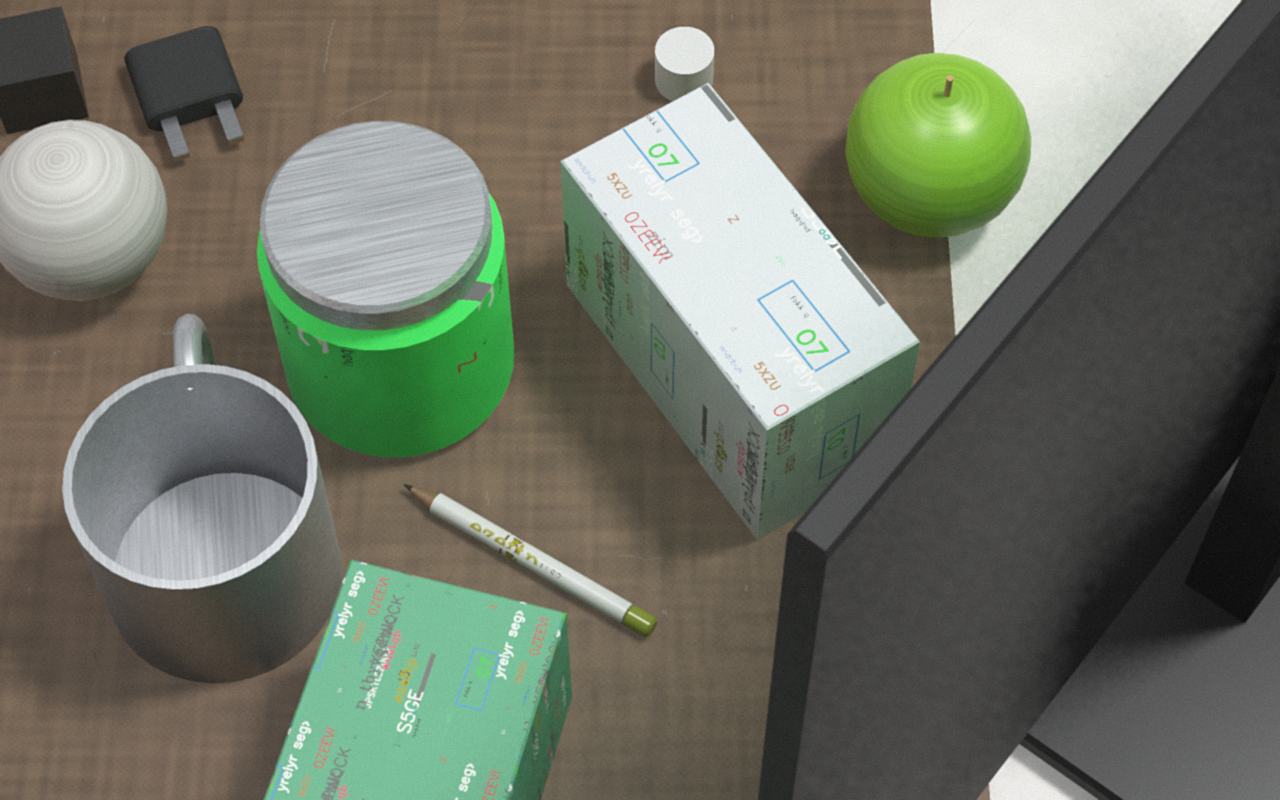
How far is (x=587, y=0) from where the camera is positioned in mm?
1016

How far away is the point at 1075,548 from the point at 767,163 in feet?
0.939

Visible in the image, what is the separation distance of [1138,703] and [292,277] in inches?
12.65

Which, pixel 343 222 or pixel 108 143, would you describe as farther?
pixel 108 143

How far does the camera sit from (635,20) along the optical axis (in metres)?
1.011

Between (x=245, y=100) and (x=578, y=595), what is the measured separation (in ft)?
0.844

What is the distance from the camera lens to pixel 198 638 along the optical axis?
0.836 metres

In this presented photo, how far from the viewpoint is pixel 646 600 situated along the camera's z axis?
0.884 m

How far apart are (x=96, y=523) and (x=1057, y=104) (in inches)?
16.16

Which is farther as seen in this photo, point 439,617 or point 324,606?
point 324,606

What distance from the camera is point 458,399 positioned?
0.885 m

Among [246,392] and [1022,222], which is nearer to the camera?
[246,392]

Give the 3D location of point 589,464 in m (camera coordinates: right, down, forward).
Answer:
(-0.018, 0.024, 0.911)

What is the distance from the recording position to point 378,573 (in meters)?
0.810

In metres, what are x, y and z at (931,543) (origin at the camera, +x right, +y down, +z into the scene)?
(0.054, 0.027, 0.466)

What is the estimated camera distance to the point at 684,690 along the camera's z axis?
2.845 ft

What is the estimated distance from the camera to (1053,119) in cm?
98.9
